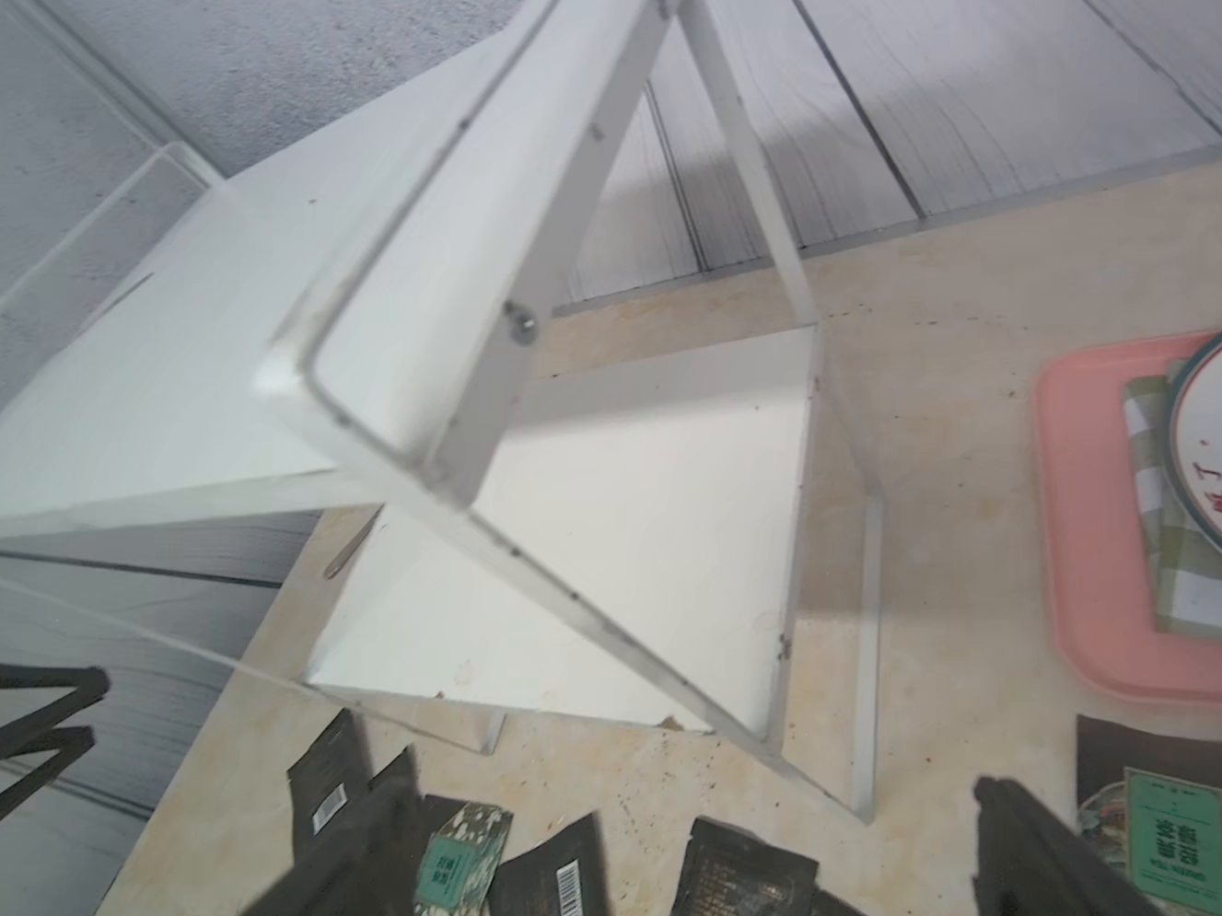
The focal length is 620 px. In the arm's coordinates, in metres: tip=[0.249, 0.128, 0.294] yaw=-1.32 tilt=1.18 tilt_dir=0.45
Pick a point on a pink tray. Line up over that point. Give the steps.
Pink tray: pixel (1085, 522)
Going straight down, the gripper lands at: (956, 914)
Offset right in the picture ≈ 0.112 m
Offset up in the picture ≈ 0.172 m
Picture right, in the arm's axes = (cos(yaw), sin(yaw)) = (cos(-1.32), sin(-1.32)) = (0.248, -0.969)
Picture up, in the arm's axes = (-sin(yaw), cos(yaw)) = (0.969, 0.248)
Move = offset right * picture right + offset up * picture up = 0.112 * (0.248, -0.969) + 0.172 * (0.969, 0.248) = (0.194, -0.066) m
Target = tip + move = (0.249, 0.128) + (0.194, -0.066) = (0.443, 0.062) m
Length of the move = sqrt(0.194^2 + (-0.066)^2) = 0.205 m
Lined up already (within 0.02 m)? 0.205 >= 0.02, so no
